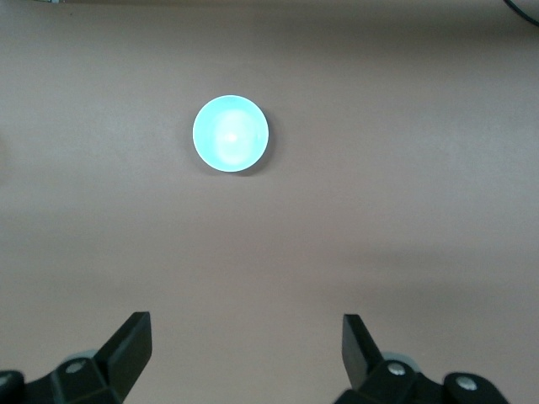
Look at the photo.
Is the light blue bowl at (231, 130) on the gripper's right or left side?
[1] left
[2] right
1
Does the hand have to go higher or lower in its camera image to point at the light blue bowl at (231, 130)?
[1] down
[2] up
2
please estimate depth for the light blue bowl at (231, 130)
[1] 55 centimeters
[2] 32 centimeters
1
